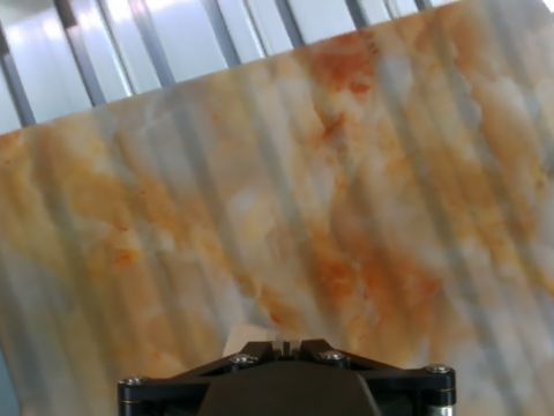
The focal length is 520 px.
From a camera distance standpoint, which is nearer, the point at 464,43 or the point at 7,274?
the point at 7,274

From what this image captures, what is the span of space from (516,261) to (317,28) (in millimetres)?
181

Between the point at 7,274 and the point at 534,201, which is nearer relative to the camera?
the point at 7,274

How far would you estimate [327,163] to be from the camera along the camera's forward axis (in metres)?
0.303

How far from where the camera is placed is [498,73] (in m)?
0.315

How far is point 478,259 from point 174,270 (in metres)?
0.175

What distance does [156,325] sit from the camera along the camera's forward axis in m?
0.288

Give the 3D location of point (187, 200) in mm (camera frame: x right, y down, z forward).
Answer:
(-51, -4, 296)

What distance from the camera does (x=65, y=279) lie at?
11.34 inches

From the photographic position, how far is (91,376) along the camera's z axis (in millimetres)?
283

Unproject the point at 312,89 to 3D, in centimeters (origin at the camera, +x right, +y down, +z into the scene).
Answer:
(2.1, -7.0, 30.7)

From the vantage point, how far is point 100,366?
28.4 centimetres

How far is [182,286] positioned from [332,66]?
15.4cm

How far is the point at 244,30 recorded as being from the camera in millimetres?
310

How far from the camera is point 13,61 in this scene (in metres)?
0.302

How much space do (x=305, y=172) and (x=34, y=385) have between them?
18.7cm

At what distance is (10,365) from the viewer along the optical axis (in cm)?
28.1

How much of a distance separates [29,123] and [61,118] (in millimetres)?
18

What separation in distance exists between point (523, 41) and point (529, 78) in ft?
0.076

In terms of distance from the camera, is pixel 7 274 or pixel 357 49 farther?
pixel 357 49

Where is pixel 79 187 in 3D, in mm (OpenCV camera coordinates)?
(-110, -11, 294)
